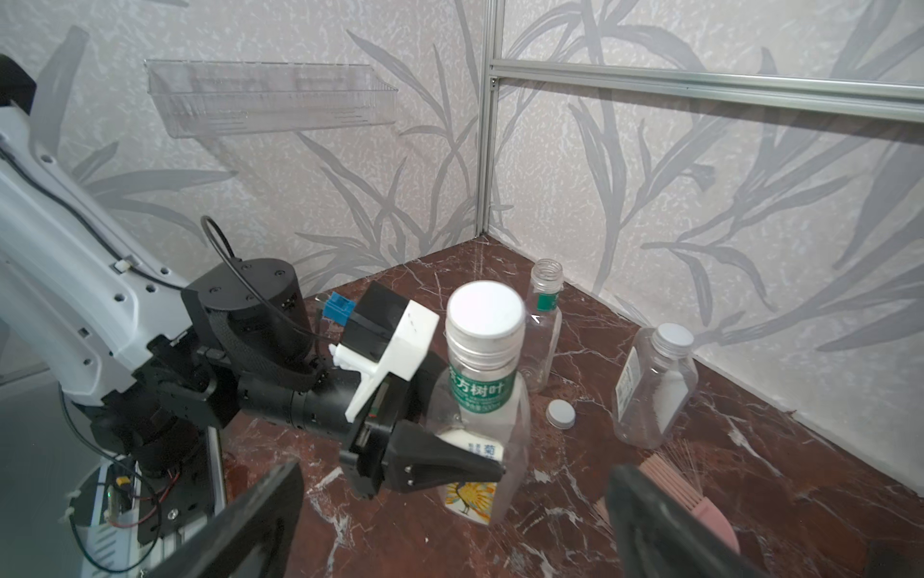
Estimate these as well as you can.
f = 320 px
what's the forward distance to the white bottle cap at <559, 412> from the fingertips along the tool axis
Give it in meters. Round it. 0.29 meters
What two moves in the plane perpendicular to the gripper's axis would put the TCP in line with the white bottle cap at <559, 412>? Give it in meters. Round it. right 0.16 meters, down 0.28 meters
